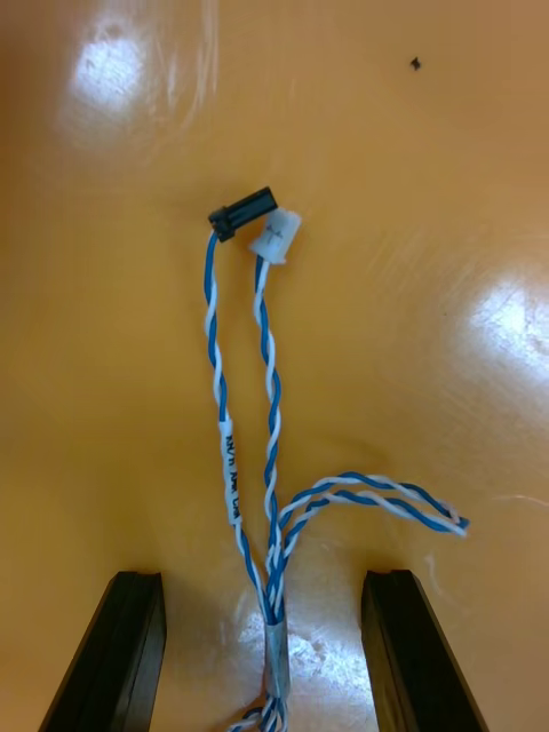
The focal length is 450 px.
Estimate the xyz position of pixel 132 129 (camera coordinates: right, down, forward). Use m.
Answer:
(-0.023, -0.042, 0.079)

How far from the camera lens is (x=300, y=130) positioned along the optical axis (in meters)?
0.08

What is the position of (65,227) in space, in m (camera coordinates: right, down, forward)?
(-0.037, -0.026, 0.083)

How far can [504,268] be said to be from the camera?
0.09m

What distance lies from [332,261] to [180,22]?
47 mm

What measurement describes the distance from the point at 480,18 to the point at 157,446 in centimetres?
9.7

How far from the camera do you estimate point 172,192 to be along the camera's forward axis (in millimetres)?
81

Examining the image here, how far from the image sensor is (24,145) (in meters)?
0.08

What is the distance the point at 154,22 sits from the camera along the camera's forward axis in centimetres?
7.5

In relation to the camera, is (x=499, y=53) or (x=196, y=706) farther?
(x=196, y=706)

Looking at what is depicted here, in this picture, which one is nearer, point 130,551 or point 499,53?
point 499,53

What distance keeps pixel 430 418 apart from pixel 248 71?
7.3cm

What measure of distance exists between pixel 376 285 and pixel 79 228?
5.7 cm

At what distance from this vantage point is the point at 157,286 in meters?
0.09

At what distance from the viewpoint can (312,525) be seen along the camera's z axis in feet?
0.32

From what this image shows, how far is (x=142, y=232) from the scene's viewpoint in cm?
8.3

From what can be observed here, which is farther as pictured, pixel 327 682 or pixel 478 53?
pixel 327 682
